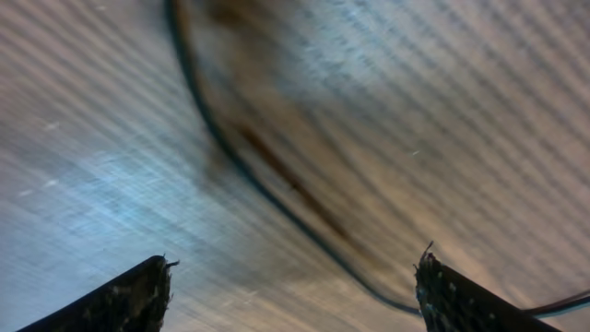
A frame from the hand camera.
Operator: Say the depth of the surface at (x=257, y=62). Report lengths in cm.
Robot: 10.2 centimeters
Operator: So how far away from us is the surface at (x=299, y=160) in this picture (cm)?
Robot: 11.8 centimeters
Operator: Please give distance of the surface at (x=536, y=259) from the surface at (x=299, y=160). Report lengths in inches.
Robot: 5.4 inches
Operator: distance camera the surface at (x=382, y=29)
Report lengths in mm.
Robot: 102 millimeters
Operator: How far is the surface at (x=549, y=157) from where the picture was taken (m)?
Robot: 0.129 meters
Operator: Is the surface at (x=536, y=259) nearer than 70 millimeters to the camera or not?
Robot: nope
